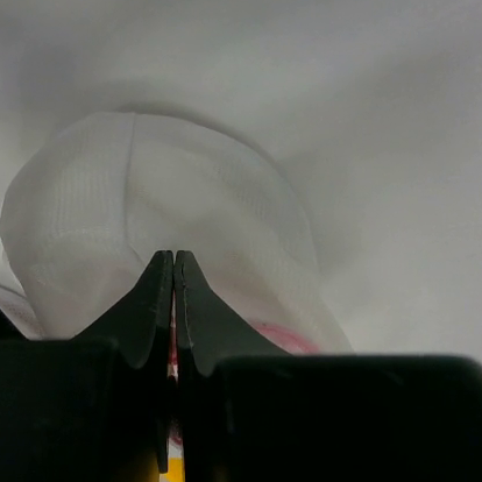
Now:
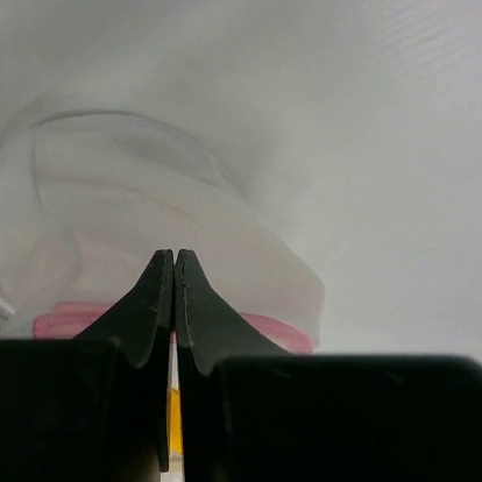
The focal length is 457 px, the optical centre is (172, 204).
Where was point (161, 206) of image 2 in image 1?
[226, 236]
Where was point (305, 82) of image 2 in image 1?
[434, 117]
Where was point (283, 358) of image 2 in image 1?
on the gripper
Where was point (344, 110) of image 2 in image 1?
[480, 161]
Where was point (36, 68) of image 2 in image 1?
[118, 56]
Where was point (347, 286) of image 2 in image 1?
hidden
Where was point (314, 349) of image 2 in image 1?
on the gripper
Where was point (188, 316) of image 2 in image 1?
on the gripper
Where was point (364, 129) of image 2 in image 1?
out of view
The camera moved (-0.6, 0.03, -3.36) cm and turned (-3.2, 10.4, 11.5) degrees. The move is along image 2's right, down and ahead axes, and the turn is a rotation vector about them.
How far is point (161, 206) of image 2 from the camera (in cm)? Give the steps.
In image 1: (226, 236)
Lens distortion: small
With the camera's turn undone = (226, 236) rotated by (3.2, -10.4, -11.5) degrees = (146, 207)
Parallax in x = 146 - 161 = -15 px
Pixels from centre = 146 - 172 = -26 px
Depth = (focal length * move right - pixels from centre * move ahead) / parallax = (457 * (-0.6) - (-26) * (-3.36)) / (-15) = (-274.2 - 87.36) / (-15) = -361.56 / (-15) = 24.1 cm
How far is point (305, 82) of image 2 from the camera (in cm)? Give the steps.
In image 1: (434, 117)
Lens distortion: small
With the camera's turn undone = (434, 117) rotated by (3.2, -10.4, -11.5) degrees = (314, 59)
Parallax in y = 59 - 82 = -23 px
Pixels from centre = 59 - 204 = -145 px
Depth = (focal length * move down - pixels from centre * move ahead) / parallax = (457 * 0.03 - (-145) * (-3.36)) / (-23) = (13.71 - 487.2) / (-23) = -473.49 / (-23) = 20.6 cm
